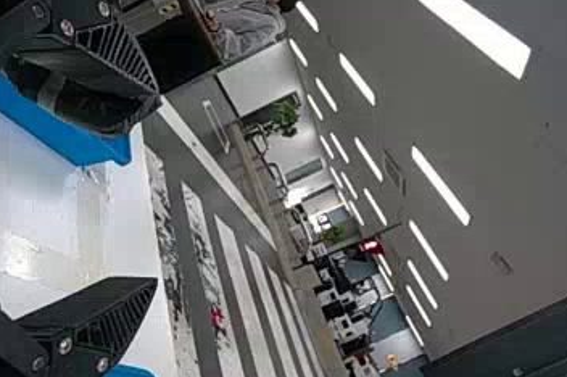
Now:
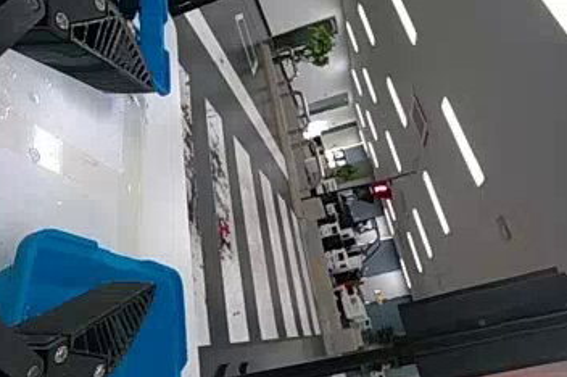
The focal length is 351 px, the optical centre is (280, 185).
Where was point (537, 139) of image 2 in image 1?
[509, 170]
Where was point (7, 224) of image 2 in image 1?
out of view
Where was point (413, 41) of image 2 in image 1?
[372, 102]
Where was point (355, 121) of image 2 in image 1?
[332, 184]
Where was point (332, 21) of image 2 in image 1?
[294, 96]
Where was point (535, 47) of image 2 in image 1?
[484, 88]
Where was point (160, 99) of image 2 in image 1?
[122, 171]
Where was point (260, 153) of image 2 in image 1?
[244, 228]
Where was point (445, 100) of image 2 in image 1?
[414, 149]
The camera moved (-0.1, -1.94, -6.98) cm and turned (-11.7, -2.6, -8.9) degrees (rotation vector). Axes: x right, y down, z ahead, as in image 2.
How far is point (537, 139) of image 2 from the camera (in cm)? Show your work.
Same point in image 1: (509, 170)
Lens distortion: small
Corrected for the turn = (509, 170) rotated by (11.7, 2.6, 8.9) degrees = (543, 135)
Disparity in x = 543 − 537 = 6 px, too small to triangulate
Depth ≈ 290.1 cm
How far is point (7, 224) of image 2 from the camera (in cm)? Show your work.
Same point in image 1: out of view, so can't triangulate
Depth ≈ 33.9 cm
